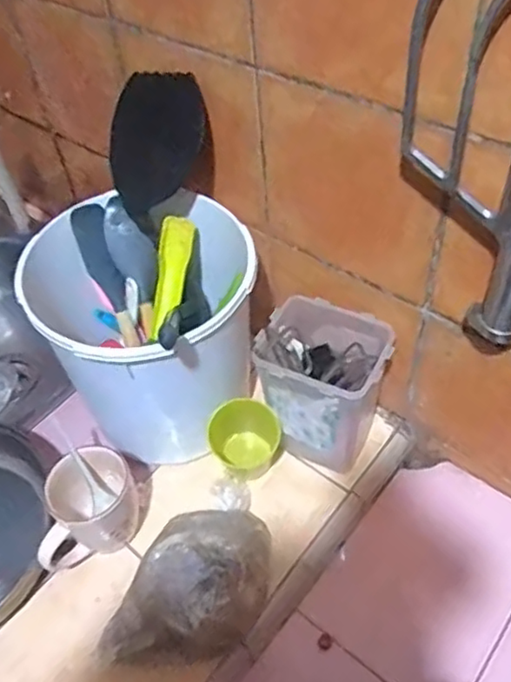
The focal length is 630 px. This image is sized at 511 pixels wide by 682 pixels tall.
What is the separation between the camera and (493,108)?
0.456 m

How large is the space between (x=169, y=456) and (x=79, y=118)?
494 mm

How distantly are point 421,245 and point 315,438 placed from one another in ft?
0.815

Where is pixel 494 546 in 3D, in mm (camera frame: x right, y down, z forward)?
(266, 228, 713)

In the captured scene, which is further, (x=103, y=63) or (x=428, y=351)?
(x=103, y=63)

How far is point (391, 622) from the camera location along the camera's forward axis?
0.668m

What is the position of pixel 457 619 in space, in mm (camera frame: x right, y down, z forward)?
(208, 286, 663)

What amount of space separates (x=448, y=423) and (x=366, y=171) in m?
0.317

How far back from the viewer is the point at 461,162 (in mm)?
485

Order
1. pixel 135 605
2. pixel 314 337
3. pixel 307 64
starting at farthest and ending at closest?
pixel 314 337 > pixel 135 605 > pixel 307 64

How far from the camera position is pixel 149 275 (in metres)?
0.742

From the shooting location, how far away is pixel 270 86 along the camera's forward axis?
0.583 meters

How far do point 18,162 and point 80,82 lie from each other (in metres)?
0.219

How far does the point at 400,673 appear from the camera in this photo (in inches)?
25.02

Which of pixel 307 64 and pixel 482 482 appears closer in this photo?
pixel 307 64

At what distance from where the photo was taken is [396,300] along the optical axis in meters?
0.661

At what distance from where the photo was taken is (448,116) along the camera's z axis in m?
0.477

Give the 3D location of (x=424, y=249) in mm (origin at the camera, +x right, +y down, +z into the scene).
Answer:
(156, -85, 581)

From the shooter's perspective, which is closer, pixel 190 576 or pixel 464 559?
pixel 190 576

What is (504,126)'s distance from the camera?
464 millimetres

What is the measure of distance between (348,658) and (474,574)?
16.5 centimetres

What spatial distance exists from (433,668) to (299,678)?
0.434ft

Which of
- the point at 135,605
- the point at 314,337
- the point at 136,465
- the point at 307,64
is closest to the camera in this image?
the point at 307,64
